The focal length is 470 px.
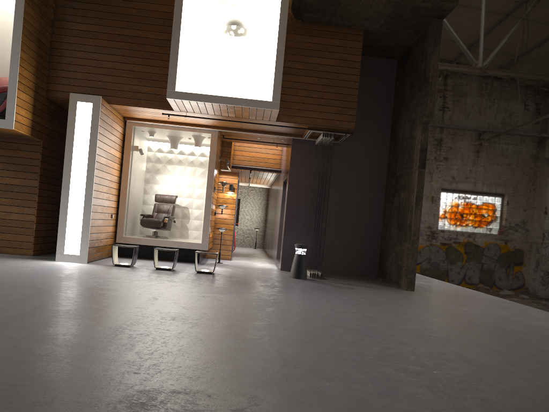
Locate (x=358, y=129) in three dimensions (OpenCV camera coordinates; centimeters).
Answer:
(194, -232, 1093)

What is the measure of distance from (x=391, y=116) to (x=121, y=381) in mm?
9594

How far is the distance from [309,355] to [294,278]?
18.5ft

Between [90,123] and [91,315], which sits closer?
[91,315]

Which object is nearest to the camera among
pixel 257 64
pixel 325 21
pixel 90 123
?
pixel 90 123

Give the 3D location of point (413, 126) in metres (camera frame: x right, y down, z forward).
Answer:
(2.77, -2.05, 9.48)

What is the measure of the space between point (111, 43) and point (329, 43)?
13.9 feet

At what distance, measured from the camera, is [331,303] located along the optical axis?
6547 millimetres

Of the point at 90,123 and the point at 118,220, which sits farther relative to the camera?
the point at 118,220

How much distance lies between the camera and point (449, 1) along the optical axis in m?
8.14

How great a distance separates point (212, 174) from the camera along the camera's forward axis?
10.6m

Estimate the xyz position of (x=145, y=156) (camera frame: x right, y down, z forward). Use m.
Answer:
(-3.26, -1.84, 12.01)

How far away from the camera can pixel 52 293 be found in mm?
5462

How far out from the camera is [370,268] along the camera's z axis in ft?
36.1

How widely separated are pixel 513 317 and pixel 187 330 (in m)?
4.91

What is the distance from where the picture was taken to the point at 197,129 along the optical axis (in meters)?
10.6

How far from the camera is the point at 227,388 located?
2.85m

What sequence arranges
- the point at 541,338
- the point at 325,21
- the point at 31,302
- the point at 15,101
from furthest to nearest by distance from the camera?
the point at 325,21
the point at 15,101
the point at 541,338
the point at 31,302

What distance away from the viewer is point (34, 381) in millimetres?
2692

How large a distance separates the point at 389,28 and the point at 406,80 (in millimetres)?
1237

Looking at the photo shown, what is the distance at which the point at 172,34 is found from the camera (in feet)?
27.4

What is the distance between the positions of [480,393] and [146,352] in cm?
234

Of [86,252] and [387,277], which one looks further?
[387,277]
